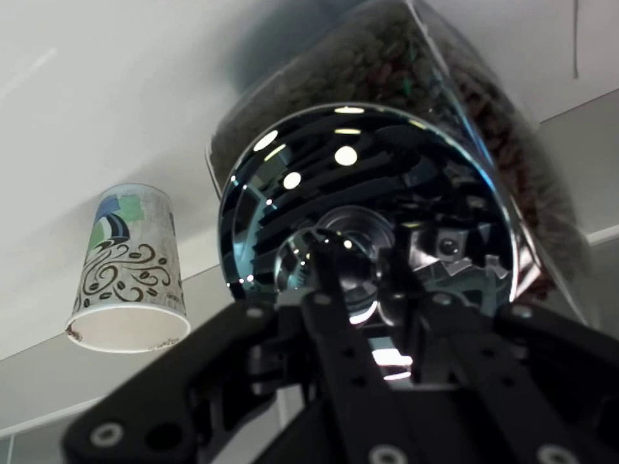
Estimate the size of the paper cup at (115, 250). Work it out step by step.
Real span ≈ 13.1 cm
Endpoints: (106, 191), (132, 352)
Apparent span = √((132 − 106)² + (352 − 191)²) = 163 px
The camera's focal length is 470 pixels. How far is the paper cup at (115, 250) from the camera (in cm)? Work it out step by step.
Distance from the camera = focal length × real span ÷ apparent span = 470 × 13.1 ÷ 163 = 37.8 cm
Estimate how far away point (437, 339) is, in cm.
10.9
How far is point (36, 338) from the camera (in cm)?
62.0
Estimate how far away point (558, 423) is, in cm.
7.5
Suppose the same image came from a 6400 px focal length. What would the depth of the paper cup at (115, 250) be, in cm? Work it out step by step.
Distance from the camera = focal length × real span ÷ apparent span = 6400 × 13.1 ÷ 163 = 514.4 cm
